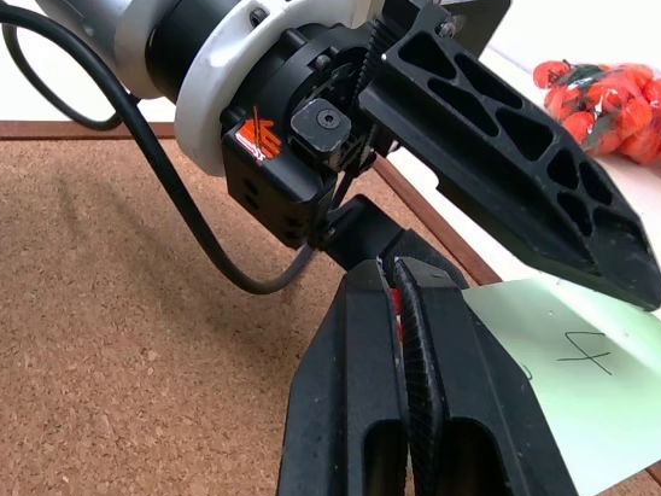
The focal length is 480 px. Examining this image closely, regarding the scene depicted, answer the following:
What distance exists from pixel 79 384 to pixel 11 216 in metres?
0.096

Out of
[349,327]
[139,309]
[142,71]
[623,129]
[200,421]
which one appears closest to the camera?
[349,327]

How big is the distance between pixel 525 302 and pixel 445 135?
6.3cm

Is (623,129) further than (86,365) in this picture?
Yes

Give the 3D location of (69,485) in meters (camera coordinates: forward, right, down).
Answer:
(0.143, -0.077, 0.070)

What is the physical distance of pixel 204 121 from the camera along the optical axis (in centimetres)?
11.8

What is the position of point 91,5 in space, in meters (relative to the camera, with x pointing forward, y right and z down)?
(0.125, -0.064, -0.064)

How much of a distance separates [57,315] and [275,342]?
8.4cm

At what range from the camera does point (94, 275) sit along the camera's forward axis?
7.94 inches

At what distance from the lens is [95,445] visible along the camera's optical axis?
6.01 inches

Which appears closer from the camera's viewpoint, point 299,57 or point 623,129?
point 299,57

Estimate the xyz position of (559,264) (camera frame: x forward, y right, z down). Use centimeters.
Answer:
(10.3, 5.0, 0.4)

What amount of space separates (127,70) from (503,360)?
12.8cm

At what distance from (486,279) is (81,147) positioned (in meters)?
0.241

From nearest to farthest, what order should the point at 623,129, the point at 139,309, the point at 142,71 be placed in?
the point at 142,71 < the point at 139,309 < the point at 623,129

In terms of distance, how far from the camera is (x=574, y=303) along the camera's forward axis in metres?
0.146

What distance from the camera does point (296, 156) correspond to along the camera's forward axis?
0.117 m

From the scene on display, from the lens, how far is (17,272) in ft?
0.632

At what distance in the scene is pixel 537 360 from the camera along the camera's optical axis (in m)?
0.120

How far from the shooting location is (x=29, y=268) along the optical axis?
19.6cm

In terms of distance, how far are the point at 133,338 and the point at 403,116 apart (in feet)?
0.444

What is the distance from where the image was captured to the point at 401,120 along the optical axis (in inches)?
4.38

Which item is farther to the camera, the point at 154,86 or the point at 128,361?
the point at 128,361
